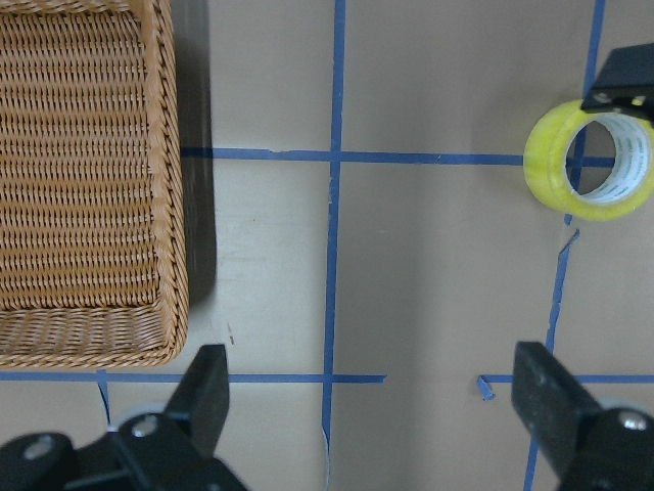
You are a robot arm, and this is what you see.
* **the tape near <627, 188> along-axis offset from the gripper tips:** 292 mm
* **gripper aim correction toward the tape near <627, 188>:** right 248 mm / up 30 mm
